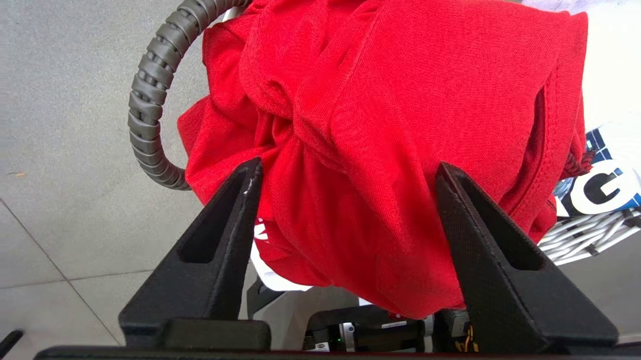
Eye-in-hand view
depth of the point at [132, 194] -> 0.614 metres
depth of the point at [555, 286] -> 0.072 metres
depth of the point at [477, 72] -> 0.117 metres
